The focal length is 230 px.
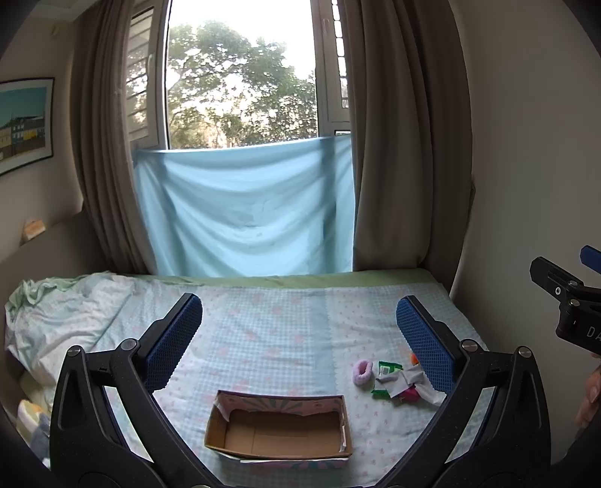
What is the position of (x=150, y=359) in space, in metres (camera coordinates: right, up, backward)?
(-0.055, -0.048, -0.062)

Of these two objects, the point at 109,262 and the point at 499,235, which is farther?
the point at 109,262

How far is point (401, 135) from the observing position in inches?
31.91

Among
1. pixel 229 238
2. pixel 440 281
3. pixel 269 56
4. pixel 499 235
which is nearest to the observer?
pixel 499 235

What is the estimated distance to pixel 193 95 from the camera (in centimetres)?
101.7

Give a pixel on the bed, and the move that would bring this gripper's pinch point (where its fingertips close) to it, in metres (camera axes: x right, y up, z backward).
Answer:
(262,330), offset (-0.139, -0.335, -0.655)

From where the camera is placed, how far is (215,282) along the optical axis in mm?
1060

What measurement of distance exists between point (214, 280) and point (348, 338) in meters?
0.69

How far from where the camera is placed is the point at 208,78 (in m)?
0.98

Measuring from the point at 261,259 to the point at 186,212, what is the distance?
1.698ft

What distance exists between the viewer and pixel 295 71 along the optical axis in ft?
3.21

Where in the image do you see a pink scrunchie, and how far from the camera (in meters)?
(361, 371), 0.558 meters

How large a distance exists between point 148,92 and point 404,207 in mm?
1502

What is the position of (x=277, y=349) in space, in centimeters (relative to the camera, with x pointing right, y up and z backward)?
(-7.9, -40.4, -70.4)

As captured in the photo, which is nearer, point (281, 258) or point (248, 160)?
point (248, 160)

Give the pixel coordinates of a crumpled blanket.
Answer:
[61, 315]

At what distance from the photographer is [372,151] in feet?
2.84

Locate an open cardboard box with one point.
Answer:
(277, 432)

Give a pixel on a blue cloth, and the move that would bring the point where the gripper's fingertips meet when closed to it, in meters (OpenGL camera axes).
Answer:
(243,210), offset (-0.302, 0.140, -1.076)

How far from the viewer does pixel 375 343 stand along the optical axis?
2.259ft

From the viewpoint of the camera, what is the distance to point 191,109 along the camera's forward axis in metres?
1.04

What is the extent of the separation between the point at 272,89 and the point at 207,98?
14.13 inches
